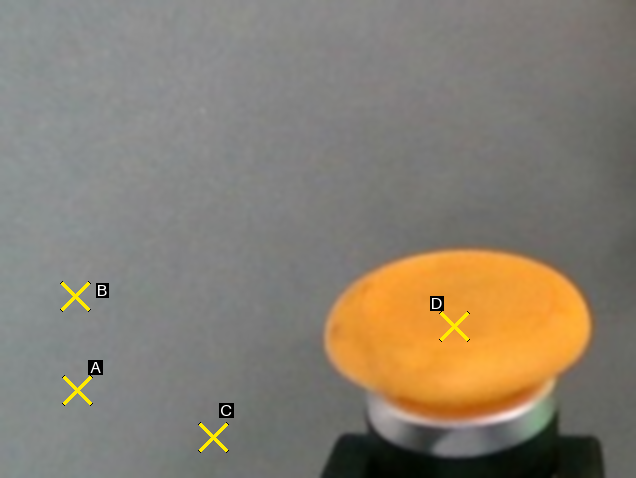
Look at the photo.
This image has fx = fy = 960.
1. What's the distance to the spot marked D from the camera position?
13.6 cm
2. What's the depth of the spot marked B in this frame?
26.9 cm
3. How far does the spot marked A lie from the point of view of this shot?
28.3 cm
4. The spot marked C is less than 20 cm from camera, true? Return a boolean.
false
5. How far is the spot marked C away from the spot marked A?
3.9 cm
